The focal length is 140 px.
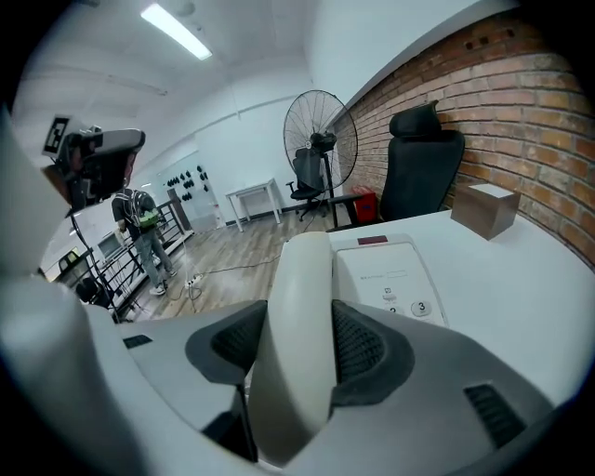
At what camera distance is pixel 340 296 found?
0.127 metres

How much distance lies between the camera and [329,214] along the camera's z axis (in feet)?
7.556

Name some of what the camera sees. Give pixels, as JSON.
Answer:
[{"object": "brick wall", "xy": [529, 102]}, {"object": "tall fan", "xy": [320, 130]}, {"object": "black office chair", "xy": [423, 153]}]

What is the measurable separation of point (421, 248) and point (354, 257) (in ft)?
0.635

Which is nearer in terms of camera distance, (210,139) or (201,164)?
(210,139)

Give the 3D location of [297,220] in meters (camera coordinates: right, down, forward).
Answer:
(-0.008, -0.235, 2.380)

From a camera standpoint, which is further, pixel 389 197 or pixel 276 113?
pixel 276 113

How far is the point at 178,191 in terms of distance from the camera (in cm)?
454.2

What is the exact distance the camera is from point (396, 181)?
27.90 inches

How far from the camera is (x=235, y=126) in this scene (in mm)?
2106

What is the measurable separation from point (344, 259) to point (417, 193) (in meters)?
0.711

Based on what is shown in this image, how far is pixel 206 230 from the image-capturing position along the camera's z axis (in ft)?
10.695

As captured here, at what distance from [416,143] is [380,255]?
772mm

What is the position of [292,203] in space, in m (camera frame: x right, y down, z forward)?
(-0.120, -0.631, 2.785)

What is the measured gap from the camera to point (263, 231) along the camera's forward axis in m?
2.357

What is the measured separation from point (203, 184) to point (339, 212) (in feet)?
16.026

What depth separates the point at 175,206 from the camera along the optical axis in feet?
9.252

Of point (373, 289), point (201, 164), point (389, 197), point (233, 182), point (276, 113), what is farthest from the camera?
point (201, 164)
